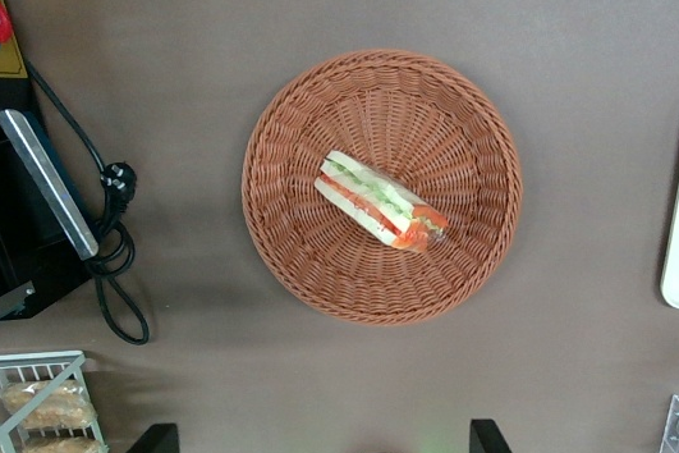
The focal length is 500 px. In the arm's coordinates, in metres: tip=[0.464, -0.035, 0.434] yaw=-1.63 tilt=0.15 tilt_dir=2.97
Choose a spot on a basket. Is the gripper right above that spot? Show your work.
Basket: pixel (362, 103)
Where the gripper would land: (380, 213)
Offset right in the picture ≈ -0.020 m
Offset up in the picture ≈ 0.099 m
Picture right, in the arm's axes = (cos(yaw), sin(yaw)) = (cos(-1.63), sin(-1.63)) = (-0.059, -0.998)
Picture up, in the arm's axes = (-sin(yaw), cos(yaw)) = (0.998, -0.059)
Move = offset right × picture right + offset up × picture up = -0.020 × (-0.059, -0.998) + 0.099 × (0.998, -0.059) = (0.100, 0.014) m
Goal = tip + move = (0.464, -0.035) + (0.100, 0.014) = (0.564, -0.021) m
Distance to move = √(0.100² + 0.014²) = 0.101 m
Lined up (within 0.02 m)? 0.101 ≥ 0.02, so no
